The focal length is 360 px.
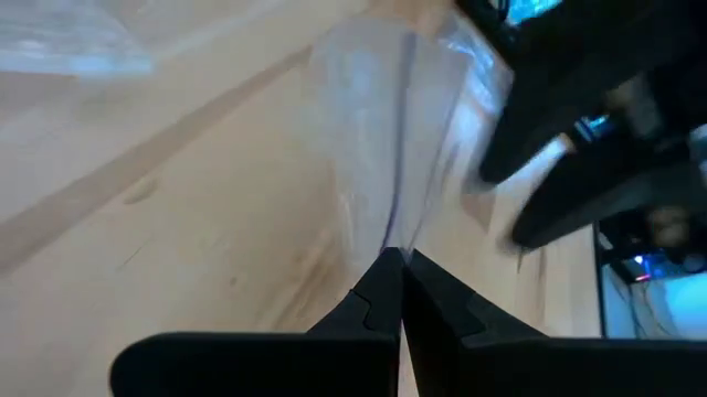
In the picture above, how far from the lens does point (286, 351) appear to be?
1.34 inches

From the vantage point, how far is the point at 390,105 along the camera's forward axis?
12.69 inches

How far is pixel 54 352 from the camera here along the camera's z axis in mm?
129

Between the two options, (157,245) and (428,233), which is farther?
(428,233)

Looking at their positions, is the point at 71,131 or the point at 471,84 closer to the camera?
the point at 71,131

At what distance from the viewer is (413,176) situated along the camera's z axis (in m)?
0.30

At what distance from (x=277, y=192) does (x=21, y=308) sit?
0.12 m

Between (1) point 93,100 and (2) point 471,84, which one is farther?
(2) point 471,84

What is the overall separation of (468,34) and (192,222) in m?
0.49

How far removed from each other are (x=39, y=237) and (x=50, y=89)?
71mm

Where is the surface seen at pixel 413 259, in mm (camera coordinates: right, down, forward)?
(15, 15, 94)

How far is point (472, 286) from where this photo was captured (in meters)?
0.29

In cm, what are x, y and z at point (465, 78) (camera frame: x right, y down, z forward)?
(13.6, -15.4, 44.5)

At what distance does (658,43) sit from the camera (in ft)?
0.41

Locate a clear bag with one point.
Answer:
(399, 143)

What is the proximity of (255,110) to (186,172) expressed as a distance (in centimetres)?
6.6

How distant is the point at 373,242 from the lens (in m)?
0.24

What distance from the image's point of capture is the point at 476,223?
12.85 inches
